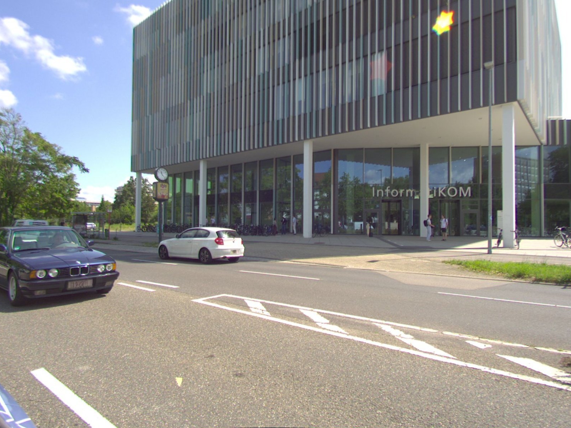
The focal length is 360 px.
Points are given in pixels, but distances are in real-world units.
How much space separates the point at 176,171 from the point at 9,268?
40.8m

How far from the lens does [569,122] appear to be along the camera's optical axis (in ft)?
102

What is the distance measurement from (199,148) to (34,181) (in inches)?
1039

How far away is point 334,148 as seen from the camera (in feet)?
108

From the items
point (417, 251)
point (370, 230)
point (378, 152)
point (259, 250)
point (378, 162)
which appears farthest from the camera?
point (378, 162)

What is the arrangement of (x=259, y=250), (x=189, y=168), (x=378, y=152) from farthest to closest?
(x=189, y=168) → (x=378, y=152) → (x=259, y=250)

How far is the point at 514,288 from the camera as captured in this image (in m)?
8.84

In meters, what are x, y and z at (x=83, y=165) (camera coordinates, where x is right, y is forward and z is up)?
(-28.97, 50.37, 6.75)

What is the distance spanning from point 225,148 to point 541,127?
27027 mm

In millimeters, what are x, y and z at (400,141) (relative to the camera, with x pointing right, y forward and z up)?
(9666, 30037, 5893)

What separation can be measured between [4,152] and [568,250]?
5945 centimetres

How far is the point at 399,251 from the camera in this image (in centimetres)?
1825

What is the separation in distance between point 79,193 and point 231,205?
37753 millimetres

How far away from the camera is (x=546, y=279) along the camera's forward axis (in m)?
9.89

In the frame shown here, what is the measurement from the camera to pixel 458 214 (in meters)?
32.3

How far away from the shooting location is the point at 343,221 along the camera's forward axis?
32.9 m

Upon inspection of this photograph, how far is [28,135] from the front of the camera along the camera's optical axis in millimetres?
49537

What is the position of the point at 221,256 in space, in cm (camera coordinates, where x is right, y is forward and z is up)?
(-236, 1302, -151)

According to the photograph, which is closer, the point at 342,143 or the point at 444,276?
the point at 444,276

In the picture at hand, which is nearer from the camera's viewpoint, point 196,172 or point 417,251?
point 417,251

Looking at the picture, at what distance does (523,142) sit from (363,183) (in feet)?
44.0

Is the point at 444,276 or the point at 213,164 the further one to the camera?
the point at 213,164

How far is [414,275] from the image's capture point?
37.3ft
